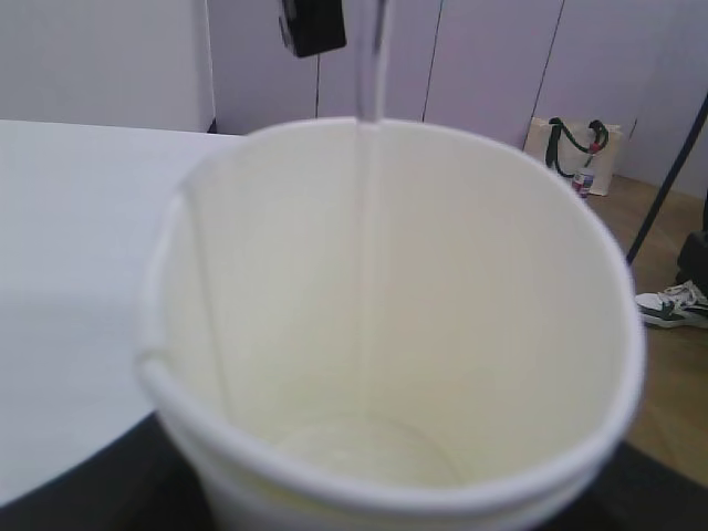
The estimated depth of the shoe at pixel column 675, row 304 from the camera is 1.40 metres.
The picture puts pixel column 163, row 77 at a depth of 1.20 metres.
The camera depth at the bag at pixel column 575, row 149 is 1.80 metres.
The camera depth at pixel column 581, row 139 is 1.79 metres.
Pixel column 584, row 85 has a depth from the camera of 1.70 metres.
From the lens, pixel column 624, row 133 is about 1.80 metres away.
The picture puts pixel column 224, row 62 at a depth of 1.60 metres.
